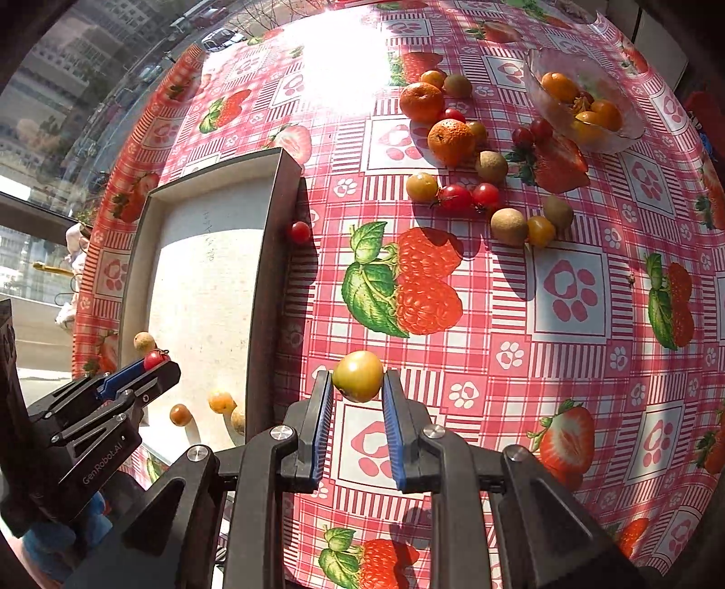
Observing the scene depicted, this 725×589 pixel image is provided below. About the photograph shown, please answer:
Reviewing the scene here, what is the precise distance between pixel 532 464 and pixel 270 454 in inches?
2.85

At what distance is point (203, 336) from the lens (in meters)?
0.22

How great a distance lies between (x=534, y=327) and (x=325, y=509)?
203 millimetres

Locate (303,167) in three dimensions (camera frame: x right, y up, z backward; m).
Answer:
(-0.046, 0.124, -0.221)

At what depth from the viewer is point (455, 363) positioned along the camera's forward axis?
6.62 inches

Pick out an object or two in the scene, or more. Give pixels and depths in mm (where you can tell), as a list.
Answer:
- yellow-green tomato (358, 376): 110 mm
- tray (268, 281): 189 mm
- glass bowl (548, 100)

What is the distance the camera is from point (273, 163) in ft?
0.66

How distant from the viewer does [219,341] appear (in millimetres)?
217

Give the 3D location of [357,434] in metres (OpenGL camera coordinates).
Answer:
(0.001, -0.086, -0.179)

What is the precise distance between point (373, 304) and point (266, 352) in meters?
0.08

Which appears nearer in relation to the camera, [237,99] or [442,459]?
[442,459]

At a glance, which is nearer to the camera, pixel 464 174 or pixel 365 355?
pixel 365 355

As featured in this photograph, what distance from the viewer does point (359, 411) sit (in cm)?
18.1

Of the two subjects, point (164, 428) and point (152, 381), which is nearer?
point (152, 381)

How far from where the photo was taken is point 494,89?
0.592 ft

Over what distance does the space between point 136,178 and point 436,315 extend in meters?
0.44

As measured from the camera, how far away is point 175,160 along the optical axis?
0.29m

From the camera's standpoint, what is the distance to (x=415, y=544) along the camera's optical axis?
0.15 meters
